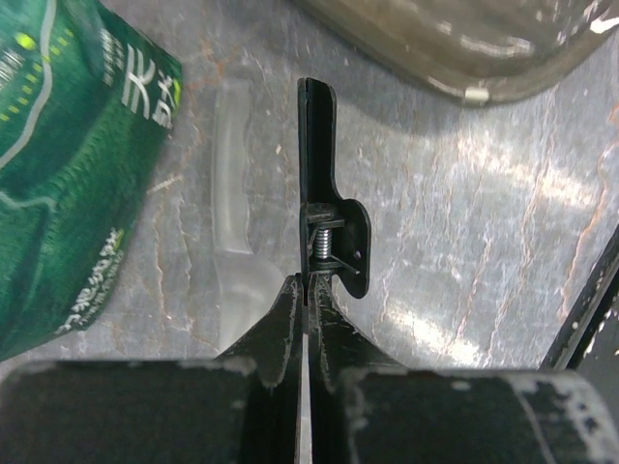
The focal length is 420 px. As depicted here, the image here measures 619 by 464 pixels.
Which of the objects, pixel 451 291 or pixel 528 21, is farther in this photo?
pixel 451 291

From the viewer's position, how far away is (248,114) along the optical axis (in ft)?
0.95

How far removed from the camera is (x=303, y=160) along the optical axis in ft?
0.45

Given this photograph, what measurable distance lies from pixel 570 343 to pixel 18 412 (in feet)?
1.13

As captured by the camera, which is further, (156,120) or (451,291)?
(451,291)

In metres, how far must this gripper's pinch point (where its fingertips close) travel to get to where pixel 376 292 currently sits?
0.16

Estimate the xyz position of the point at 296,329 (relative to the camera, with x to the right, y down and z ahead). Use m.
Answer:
(-0.003, 0.022, 0.097)

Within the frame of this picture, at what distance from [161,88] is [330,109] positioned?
0.521ft

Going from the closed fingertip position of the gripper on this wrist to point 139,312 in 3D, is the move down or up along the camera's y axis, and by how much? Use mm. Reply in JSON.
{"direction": "down", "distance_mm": 40}

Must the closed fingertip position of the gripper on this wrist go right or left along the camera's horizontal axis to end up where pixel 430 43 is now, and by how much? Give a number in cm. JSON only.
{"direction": "right", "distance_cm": 6.1}

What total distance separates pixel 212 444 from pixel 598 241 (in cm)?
33.2

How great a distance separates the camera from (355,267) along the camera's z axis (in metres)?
0.14

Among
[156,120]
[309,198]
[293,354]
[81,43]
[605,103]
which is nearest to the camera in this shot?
[293,354]

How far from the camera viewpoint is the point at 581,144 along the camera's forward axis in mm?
283

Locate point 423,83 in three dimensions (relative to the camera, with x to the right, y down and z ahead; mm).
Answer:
(61, -80, 224)

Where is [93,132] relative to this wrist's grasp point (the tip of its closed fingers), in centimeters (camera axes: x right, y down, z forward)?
(-10.3, -6.7, 5.1)

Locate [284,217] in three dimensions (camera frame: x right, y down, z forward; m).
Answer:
(-0.017, -0.011, 0.296)

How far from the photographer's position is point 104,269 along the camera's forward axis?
0.27 m

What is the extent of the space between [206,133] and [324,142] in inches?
7.14

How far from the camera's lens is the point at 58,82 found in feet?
0.57

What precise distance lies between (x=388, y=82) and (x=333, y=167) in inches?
6.81

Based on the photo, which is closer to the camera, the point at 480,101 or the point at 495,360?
the point at 480,101

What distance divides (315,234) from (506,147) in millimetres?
208

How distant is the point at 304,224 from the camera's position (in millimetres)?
136

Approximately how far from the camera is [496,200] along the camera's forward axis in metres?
0.29

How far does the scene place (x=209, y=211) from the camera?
298 millimetres

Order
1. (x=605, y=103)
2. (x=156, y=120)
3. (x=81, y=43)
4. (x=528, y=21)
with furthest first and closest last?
(x=605, y=103), (x=156, y=120), (x=528, y=21), (x=81, y=43)
